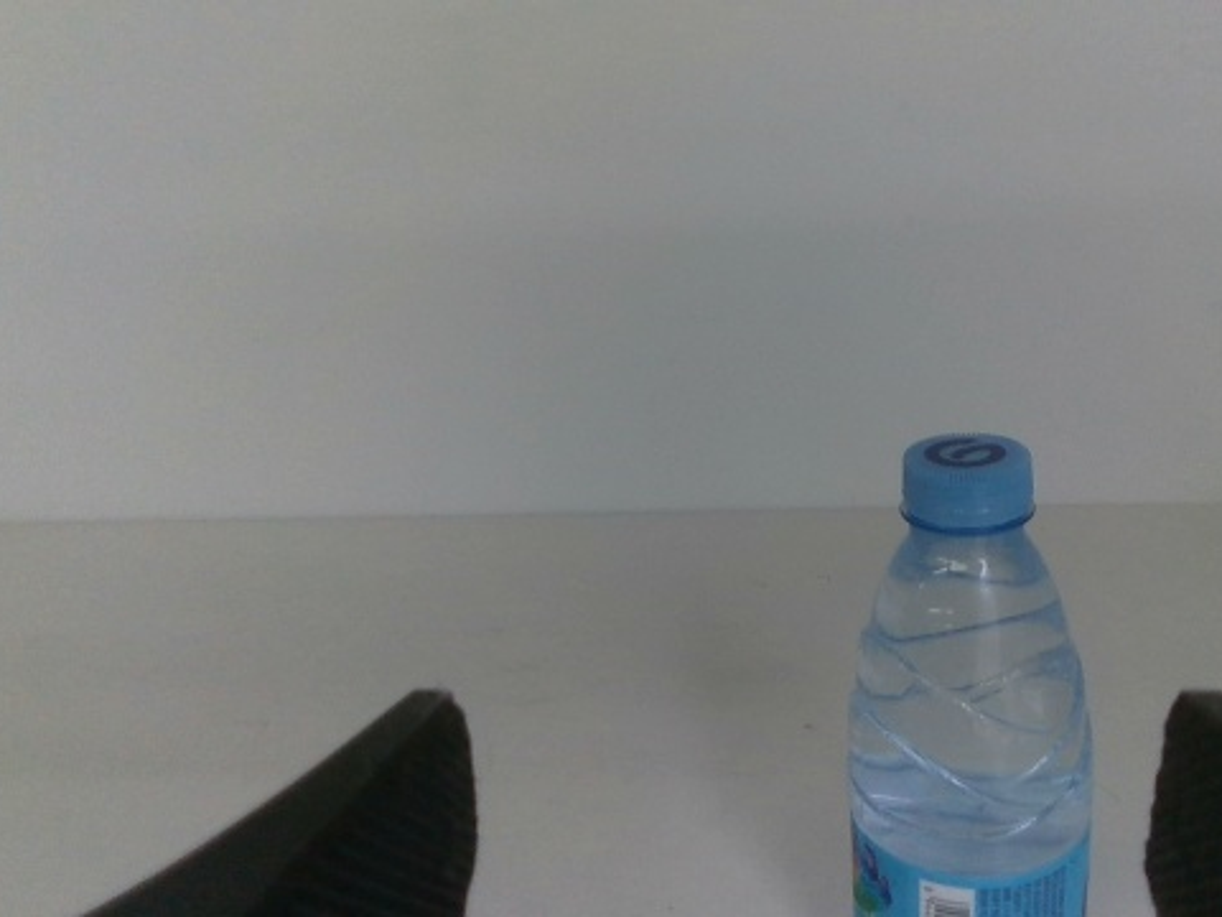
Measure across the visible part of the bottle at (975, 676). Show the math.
Physical size ~ 5.5 cm
Opposite edges: (859, 676), (1080, 676)
Apparent size = 1080 - 859 = 221 px
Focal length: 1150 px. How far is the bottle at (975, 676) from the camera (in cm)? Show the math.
Depth = focal length * physical size / apparent size = 1150 * 5.5 / 221 = 28.6 cm
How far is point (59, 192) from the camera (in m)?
0.631
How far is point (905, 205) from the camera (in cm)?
60.1
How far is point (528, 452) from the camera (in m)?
0.670
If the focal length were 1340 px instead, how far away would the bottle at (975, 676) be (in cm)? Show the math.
Depth = focal length * physical size / apparent size = 1340 * 5.5 / 221 = 33.3 cm
